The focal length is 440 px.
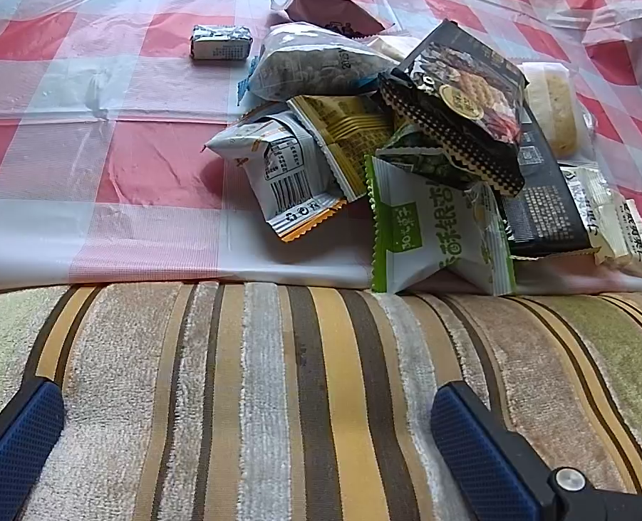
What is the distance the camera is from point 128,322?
0.407 feet

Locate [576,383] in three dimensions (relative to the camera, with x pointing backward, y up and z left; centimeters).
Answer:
(-12.2, -3.9, -8.4)

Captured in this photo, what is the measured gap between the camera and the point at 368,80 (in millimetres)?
195

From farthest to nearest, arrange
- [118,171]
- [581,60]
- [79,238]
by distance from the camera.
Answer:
1. [581,60]
2. [118,171]
3. [79,238]

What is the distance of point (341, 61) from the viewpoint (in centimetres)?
18.9

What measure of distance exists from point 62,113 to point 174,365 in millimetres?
162

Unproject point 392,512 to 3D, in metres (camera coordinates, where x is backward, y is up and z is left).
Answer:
(-0.086, -0.056, -0.018)

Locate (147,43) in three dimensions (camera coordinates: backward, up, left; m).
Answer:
(-0.231, 0.135, 0.102)

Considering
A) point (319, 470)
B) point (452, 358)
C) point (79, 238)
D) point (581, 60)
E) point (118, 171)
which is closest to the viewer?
point (319, 470)

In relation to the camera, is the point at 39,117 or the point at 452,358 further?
the point at 39,117

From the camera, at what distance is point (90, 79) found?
0.207 meters

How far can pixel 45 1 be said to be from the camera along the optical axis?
0.239 m

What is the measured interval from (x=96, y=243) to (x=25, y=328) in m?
0.051

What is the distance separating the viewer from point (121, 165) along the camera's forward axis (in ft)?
0.600

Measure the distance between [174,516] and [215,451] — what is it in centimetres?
1.9

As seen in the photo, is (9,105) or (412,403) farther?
(9,105)

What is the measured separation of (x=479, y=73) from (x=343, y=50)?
0.064 meters

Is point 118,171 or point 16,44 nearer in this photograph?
point 118,171

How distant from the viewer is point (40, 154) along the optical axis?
176mm

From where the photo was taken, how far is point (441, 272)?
170mm

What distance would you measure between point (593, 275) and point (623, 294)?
0.025 metres

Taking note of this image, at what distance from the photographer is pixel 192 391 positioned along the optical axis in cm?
10.5

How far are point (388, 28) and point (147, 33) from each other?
0.174 m
